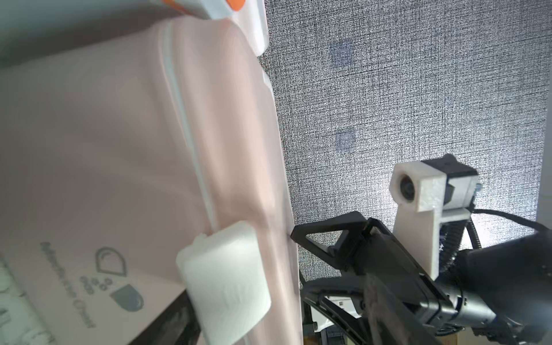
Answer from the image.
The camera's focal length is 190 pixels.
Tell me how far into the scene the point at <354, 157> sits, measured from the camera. The depth is 62.0 cm.
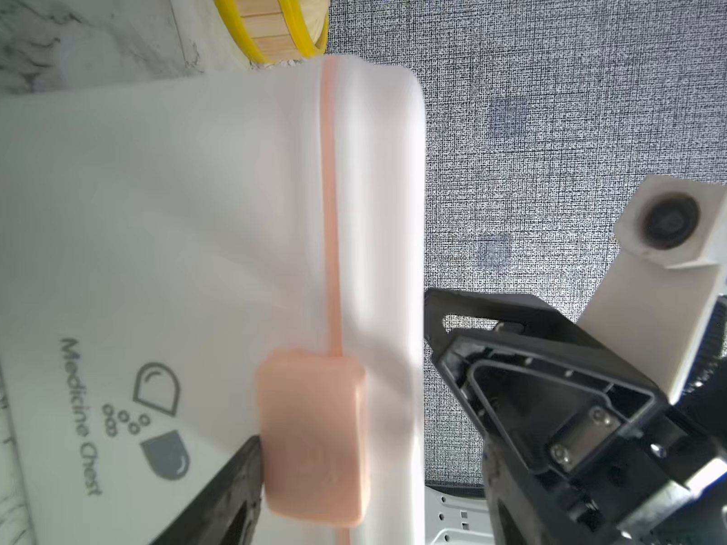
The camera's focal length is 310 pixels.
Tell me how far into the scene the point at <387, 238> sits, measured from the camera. The depth is 8.0 cm.
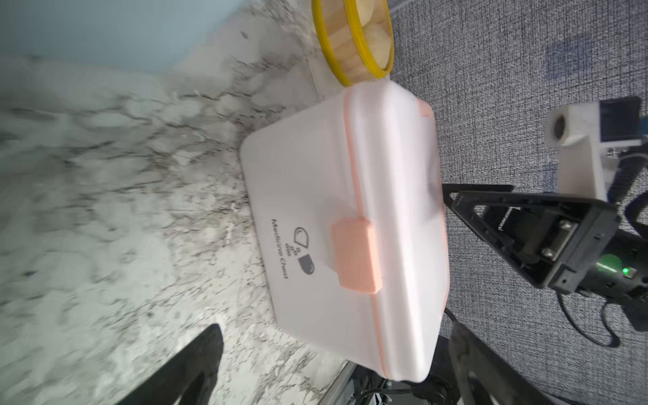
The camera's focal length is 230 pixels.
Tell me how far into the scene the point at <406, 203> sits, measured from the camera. The depth is 14.3 cm.
